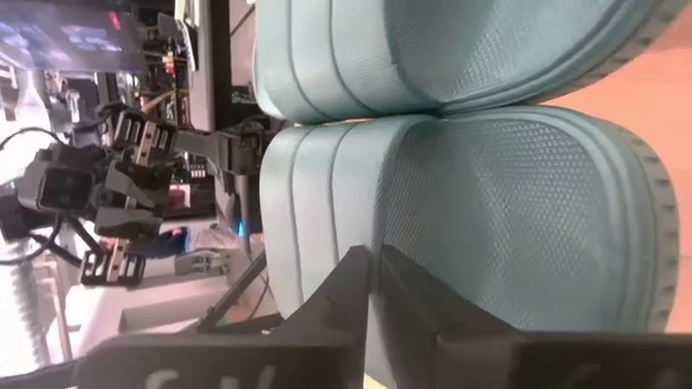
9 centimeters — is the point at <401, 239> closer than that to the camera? Nope
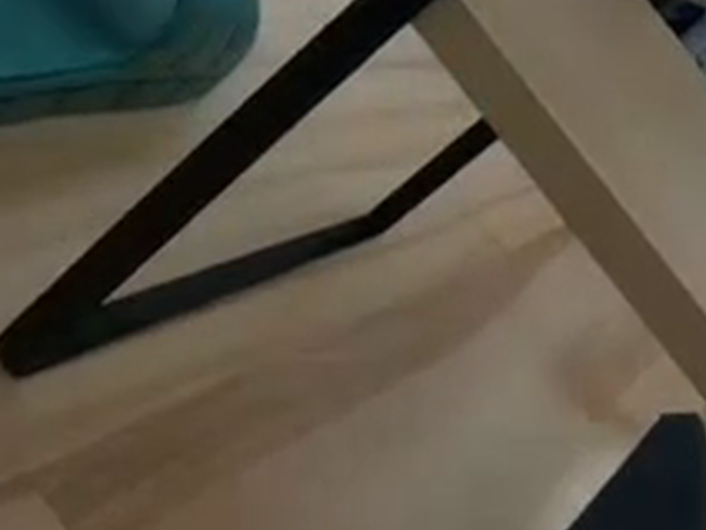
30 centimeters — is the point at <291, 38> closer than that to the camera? Nope
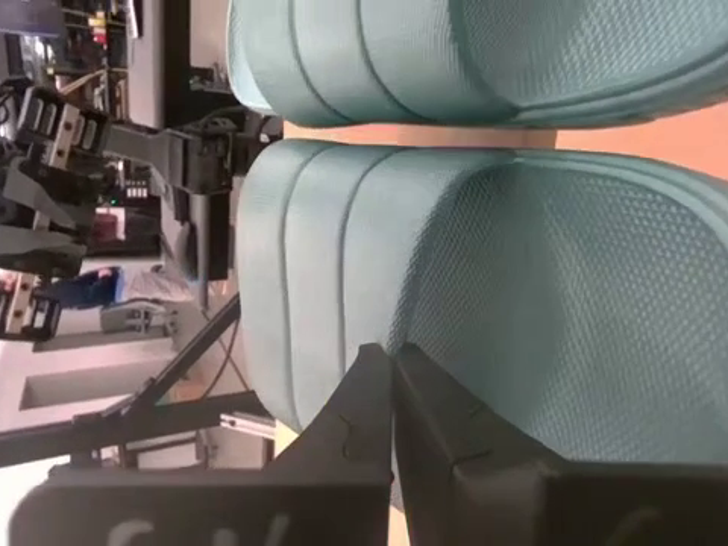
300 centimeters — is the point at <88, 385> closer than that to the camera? Nope
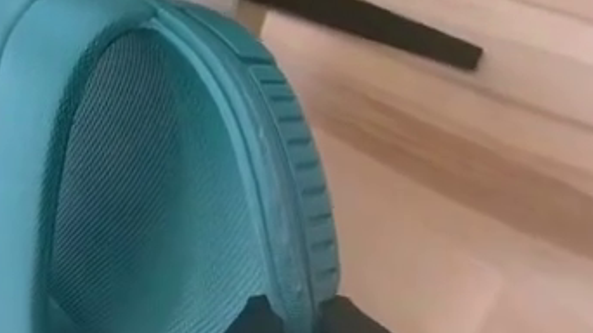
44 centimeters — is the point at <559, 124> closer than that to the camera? Yep
